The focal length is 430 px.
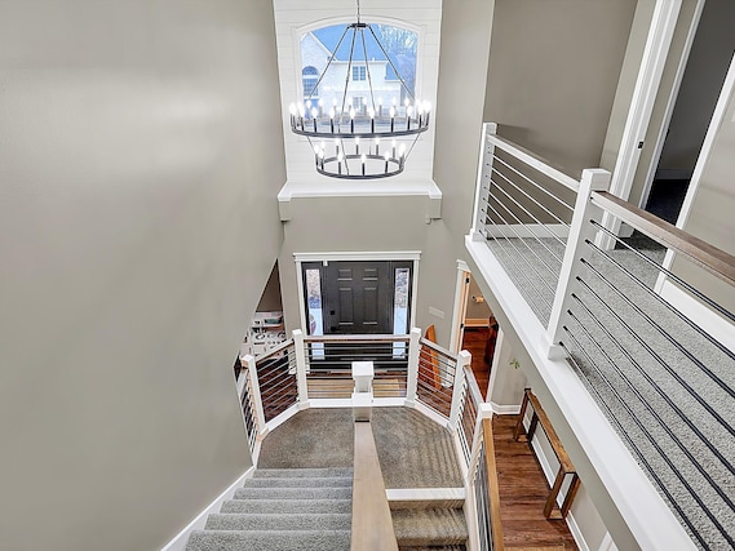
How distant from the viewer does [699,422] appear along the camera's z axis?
1953 millimetres

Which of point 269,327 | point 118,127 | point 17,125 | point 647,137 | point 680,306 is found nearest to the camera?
point 17,125

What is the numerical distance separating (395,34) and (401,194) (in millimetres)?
2085

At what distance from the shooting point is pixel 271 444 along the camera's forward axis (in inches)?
171

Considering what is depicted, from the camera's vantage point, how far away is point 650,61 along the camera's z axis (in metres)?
3.34

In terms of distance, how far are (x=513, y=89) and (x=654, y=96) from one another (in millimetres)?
1083

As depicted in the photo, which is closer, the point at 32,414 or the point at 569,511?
the point at 32,414

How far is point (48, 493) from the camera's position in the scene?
4.89ft

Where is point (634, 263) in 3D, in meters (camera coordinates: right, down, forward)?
(2.17, -0.09, 3.51)

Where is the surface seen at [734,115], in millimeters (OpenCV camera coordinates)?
(1977, -863, 2340)

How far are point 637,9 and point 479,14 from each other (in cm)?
127

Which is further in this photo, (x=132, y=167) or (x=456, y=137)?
(x=456, y=137)

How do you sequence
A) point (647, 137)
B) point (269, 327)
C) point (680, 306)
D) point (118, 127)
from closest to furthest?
point (118, 127) → point (680, 306) → point (647, 137) → point (269, 327)

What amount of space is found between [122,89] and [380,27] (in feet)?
15.2

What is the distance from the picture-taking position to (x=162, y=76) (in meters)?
2.33

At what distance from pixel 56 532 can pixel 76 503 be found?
12cm

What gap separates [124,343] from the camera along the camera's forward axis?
6.40 ft

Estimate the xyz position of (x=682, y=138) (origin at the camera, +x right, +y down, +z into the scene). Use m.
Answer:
(3.61, -1.57, 4.96)

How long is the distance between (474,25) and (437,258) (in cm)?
289

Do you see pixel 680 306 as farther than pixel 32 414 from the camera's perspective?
Yes

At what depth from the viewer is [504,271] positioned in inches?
133

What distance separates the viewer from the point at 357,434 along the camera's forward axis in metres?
2.59

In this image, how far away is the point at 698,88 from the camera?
467cm
